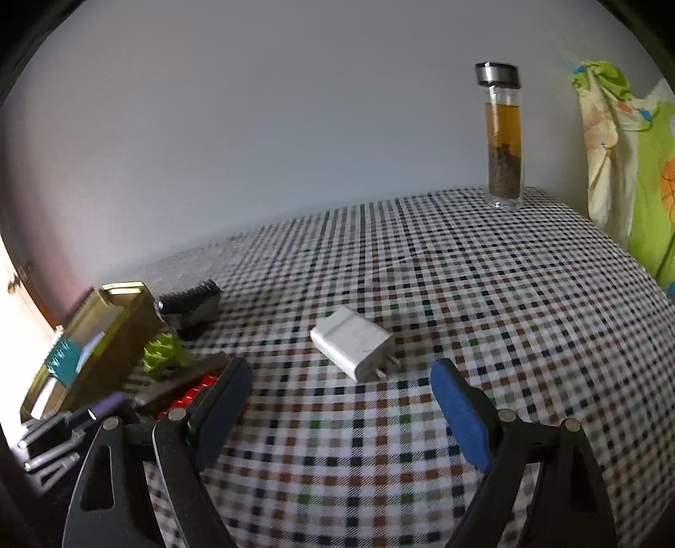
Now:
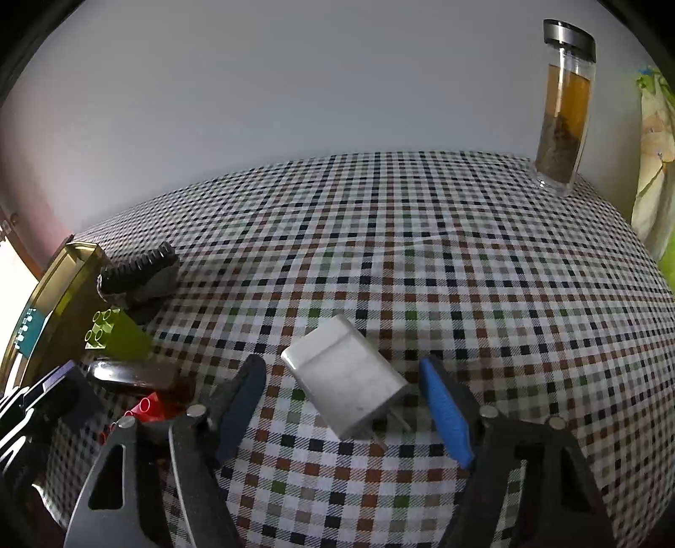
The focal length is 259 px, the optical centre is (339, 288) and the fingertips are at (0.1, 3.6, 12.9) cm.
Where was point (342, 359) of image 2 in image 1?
[350, 327]
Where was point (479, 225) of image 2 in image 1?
[441, 245]
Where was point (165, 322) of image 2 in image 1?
[212, 337]
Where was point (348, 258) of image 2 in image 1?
[348, 279]
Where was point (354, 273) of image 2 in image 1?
[353, 287]
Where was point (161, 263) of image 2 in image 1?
[208, 293]
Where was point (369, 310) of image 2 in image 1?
[365, 307]
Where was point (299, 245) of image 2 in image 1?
[312, 276]
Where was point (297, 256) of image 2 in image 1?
[311, 283]
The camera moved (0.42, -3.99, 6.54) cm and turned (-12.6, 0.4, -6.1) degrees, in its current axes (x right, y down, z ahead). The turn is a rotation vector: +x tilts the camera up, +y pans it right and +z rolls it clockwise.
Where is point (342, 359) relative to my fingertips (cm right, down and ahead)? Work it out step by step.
In image 1: (350, 327)
Lens distortion: small
Without the rotation = (350, 327) rotated by (12.6, -0.4, 6.1) degrees = (347, 271)
Disparity in y = 271 − 359 = -88 px
Pixels from centre = 271 − 288 = -17 px
Depth = (focal length × move down − pixels from centre × move ahead) / disparity = (259 × (-3.99) − (-17) × 6.54) / (-88) = (-1033.41 − (-111.18)) / (-88) = -922.23 / (-88) = 10.5 cm
Right of the camera = (x − centre x) × depth / focal length = (342 − 339) × 10.5 / 259 = 0.1 cm
Down from the camera = (y − centre y) × depth / focal length = (359 − 288) × 10.5 / 259 = 2.9 cm
Offset = (right, down, depth) − fingertips = (0.1, 2.9, 10.5) − (0.1, 3.6, 12.9) = (0.0, -0.7, -2.4) cm
If I closed now, would that point be between the fingertips? maybe
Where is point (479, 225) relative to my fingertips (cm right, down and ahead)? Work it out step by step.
In image 1: (441, 245)
Lens distortion: too large to triangulate
Depth by eye ≈ 17.5 cm
Right of the camera ≈ 10.7 cm
Down from the camera ≈ -4.9 cm
Offset = (right, down, depth) − fingertips = (10.7, -4.9, 17.5) − (0.1, 3.6, 12.9) = (10.6, -8.5, 4.6) cm
If I closed now, would that point be between the fingertips? no
